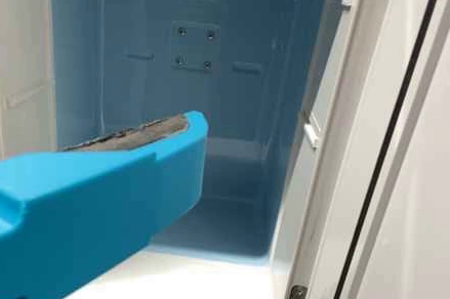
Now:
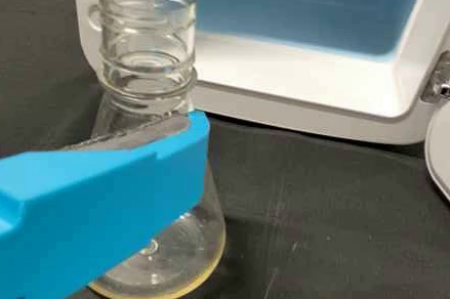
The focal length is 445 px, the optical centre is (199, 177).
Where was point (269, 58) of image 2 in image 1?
[160, 273]
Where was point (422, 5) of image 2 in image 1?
[280, 227]
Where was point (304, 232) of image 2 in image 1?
out of view
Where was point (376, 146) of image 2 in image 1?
out of view
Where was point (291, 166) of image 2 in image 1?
out of view
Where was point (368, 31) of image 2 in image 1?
[248, 228]
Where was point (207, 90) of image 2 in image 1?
out of view
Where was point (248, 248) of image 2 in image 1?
out of view
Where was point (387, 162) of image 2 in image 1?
out of view
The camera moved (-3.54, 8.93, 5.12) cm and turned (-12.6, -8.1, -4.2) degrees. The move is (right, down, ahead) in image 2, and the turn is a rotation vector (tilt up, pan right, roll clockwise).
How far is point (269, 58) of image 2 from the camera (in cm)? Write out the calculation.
In image 1: (160, 273)
Lens distortion: small
With the camera's turn undone = (160, 273) rotated by (12.6, 8.1, 4.2) degrees = (220, 173)
Disparity in y = 173 − 58 = 115 px
Pixels from centre = 173 − 177 = -4 px
Depth = (focal length × move down − pixels from centre × move ahead) / disparity = (445 × 8.93 − (-4) × 5.12) / 115 = (3973.85 − (-20.48)) / 115 = 3994.33 / 115 = 34.7 cm
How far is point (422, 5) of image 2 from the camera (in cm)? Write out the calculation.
In image 1: (280, 227)
Lens distortion: small
With the camera's turn undone = (280, 227) rotated by (12.6, 8.1, 4.2) degrees = (347, 137)
Disparity in y = 137 − 5 = 132 px
Pixels from centre = 137 − 177 = -40 px
Depth = (focal length × move down − pixels from centre × move ahead) / disparity = (445 × 8.93 − (-40) × 5.12) / 132 = (3973.85 − (-204.8)) / 132 = 4178.65 / 132 = 31.7 cm
